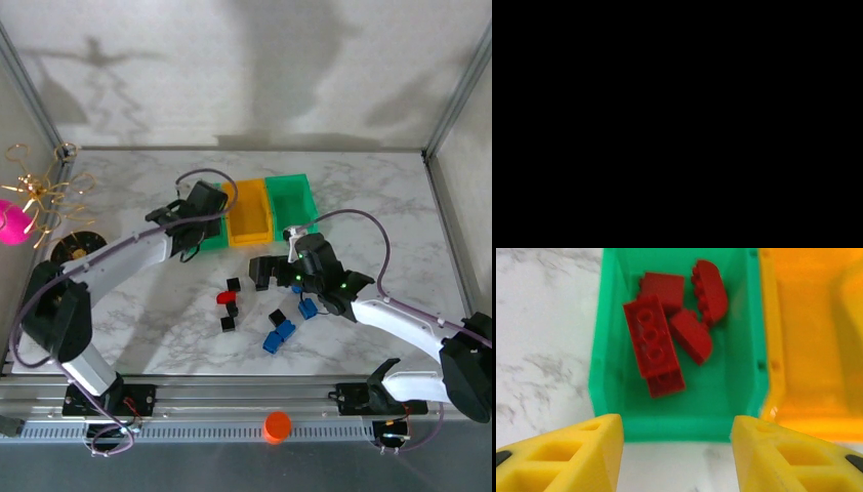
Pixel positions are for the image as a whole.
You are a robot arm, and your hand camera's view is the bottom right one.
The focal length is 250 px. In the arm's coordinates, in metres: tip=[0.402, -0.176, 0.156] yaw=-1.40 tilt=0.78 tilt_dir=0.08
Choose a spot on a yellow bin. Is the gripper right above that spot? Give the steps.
Yellow bin: pixel (830, 325)
Spot straight below the gripper: (666, 421)
Error right in the picture ≈ 0.174 m
Error up in the picture ≈ 0.100 m
Picture right, in the arm's axes = (cos(yaw), sin(yaw)) = (cos(-1.40), sin(-1.40)) = (0.170, -0.985)
Picture up, in the arm's axes = (-sin(yaw), cos(yaw)) = (0.985, 0.170)
Move = error right × picture right + error up × picture up = 0.174 × (0.170, -0.985) + 0.100 × (0.985, 0.170) = (0.128, -0.154) m
New position = tip + move = (0.402, -0.176) + (0.128, -0.154) = (0.530, -0.330) m
Distance to move = √(0.128² + (-0.154)²) = 0.200 m
Lined up (within 0.02 m)? 0.200 ≥ 0.02, so no
